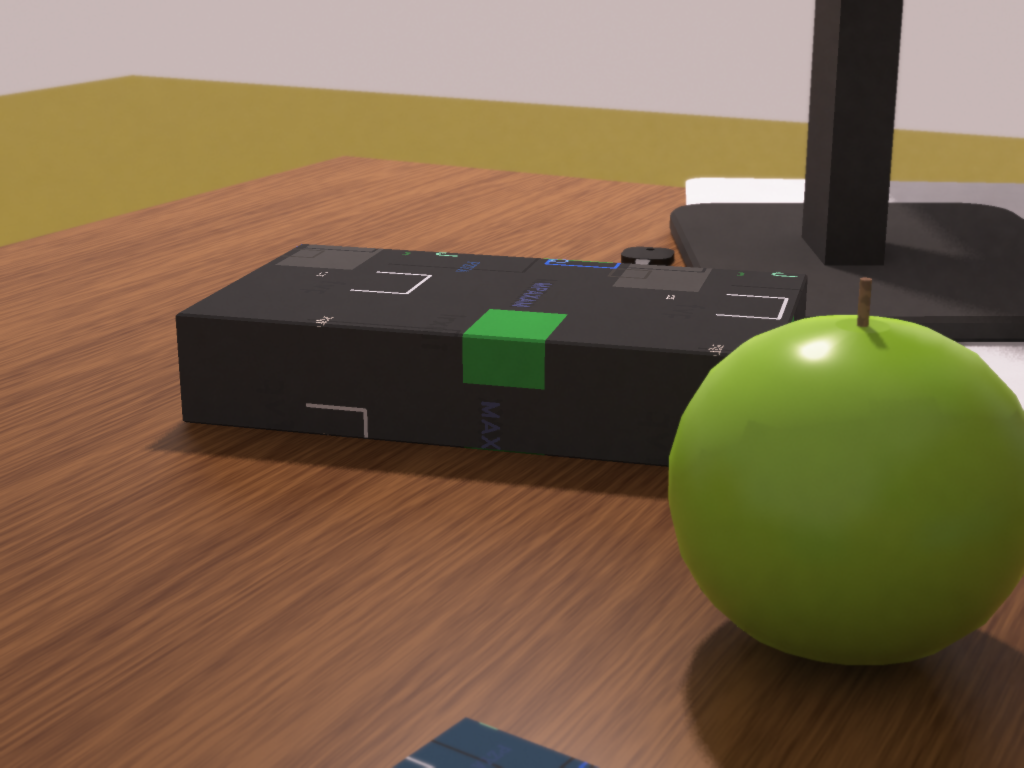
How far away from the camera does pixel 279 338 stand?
0.477 meters

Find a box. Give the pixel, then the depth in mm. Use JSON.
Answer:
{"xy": [472, 348], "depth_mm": 461}

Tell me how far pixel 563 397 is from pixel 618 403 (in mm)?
17

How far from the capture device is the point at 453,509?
1.401ft

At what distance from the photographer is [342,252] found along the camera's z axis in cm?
56.3

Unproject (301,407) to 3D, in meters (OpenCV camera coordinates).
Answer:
(-0.065, 0.007, 0.482)

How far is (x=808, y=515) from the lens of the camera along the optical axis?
30.6cm

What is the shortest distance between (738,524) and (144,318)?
1.179ft

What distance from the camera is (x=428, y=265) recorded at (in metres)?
0.544

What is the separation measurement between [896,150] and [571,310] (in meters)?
4.468

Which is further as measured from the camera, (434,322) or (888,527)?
(434,322)

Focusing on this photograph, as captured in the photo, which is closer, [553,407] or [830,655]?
[830,655]

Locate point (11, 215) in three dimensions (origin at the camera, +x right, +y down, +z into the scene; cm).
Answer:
(-123.5, -41.6, 383.0)

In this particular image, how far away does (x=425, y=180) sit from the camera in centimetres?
89.9

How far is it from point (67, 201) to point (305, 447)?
3.718 meters

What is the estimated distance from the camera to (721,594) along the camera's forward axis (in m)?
0.328

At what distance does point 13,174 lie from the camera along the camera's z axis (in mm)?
4368

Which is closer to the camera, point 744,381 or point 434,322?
point 744,381
